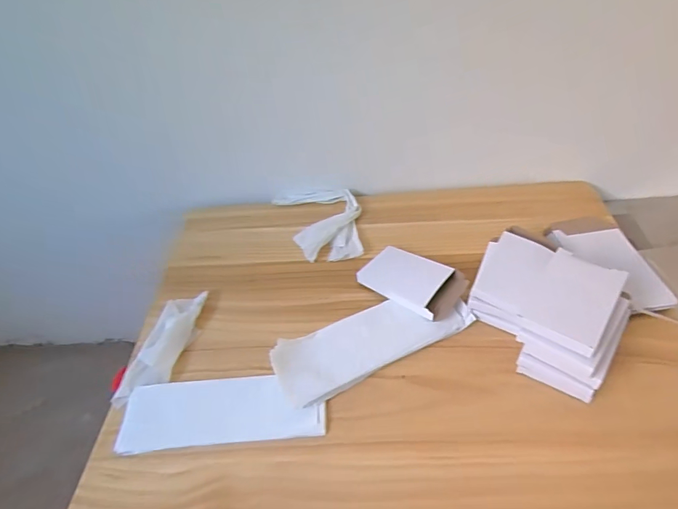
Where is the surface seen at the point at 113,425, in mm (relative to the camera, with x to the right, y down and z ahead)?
(-289, 219, 533)

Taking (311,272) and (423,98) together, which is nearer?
(311,272)

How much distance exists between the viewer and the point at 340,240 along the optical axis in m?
0.724

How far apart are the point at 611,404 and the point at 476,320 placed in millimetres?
184

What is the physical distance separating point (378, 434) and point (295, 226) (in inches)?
16.06

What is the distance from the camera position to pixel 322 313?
638 mm

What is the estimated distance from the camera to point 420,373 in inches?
21.36

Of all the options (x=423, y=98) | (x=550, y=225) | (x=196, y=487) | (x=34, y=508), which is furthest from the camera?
(x=34, y=508)

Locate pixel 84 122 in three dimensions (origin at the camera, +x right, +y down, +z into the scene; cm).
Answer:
(-80.0, -41.5, 131.0)

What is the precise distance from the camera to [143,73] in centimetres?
132.1

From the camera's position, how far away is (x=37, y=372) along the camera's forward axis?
4.194 feet

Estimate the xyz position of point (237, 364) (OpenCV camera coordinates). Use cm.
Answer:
(-14.4, 15.6, 59.0)

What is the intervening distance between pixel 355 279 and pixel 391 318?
10.5cm

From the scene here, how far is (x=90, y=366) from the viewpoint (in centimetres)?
138.1

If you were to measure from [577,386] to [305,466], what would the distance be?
1.069ft

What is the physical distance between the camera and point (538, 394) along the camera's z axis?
518 millimetres

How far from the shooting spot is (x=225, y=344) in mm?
611

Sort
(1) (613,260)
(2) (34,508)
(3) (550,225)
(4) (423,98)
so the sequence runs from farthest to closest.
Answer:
(2) (34,508), (4) (423,98), (3) (550,225), (1) (613,260)

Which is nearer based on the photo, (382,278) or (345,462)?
(345,462)

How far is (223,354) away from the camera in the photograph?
60.0 cm

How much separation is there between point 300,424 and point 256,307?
0.684 feet

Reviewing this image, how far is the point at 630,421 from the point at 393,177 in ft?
1.842

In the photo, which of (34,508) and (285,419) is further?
(34,508)
